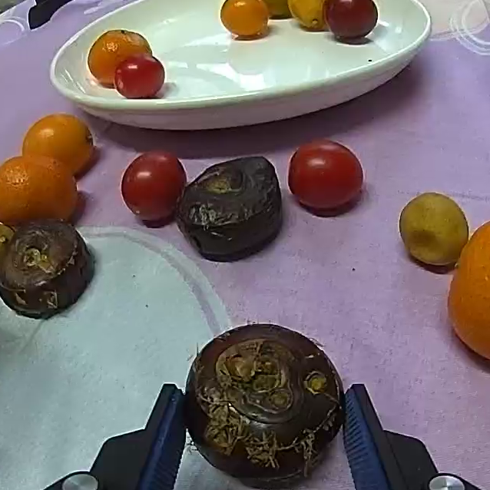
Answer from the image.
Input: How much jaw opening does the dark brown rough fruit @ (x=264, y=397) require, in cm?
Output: roughly 4.0 cm
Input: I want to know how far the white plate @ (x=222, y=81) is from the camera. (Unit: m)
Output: roughly 0.280 m
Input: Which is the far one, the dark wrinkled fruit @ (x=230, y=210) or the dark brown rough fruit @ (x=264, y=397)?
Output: the dark wrinkled fruit
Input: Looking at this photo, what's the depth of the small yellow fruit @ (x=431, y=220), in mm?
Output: roughly 162 mm
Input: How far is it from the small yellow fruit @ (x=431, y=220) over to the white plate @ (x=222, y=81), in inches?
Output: roughly 7.0 in
